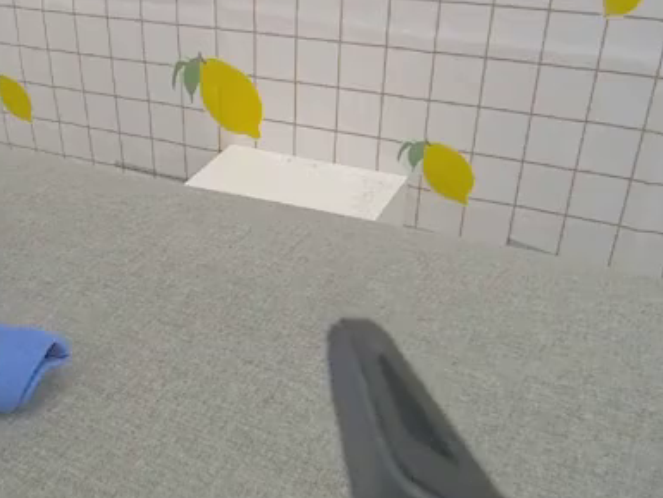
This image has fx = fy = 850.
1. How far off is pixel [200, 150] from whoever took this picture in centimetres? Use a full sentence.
From the look of it, pixel [200, 150] is 105.7 cm from the camera.
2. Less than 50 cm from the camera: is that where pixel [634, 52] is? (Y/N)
N
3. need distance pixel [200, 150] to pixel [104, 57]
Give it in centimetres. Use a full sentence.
From pixel [200, 150] to pixel [104, 57] it is 17.1 cm.
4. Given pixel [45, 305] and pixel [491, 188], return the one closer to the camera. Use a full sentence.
Weighing pixel [45, 305] against pixel [491, 188] for camera distance, the nearer is pixel [45, 305].
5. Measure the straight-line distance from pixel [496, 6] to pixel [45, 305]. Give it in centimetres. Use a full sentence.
The real-world distance between pixel [496, 6] and pixel [45, 305] is approximately 62.7 cm.
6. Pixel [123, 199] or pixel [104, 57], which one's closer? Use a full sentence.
Out of pixel [104, 57] and pixel [123, 199], closest to the camera is pixel [123, 199].
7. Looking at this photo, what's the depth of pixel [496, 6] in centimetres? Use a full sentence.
Measured from the camera, pixel [496, 6] is 85.4 cm away.
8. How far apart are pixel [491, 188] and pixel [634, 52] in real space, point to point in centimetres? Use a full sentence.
The straight-line distance between pixel [491, 188] and pixel [634, 52] is 18.8 cm.
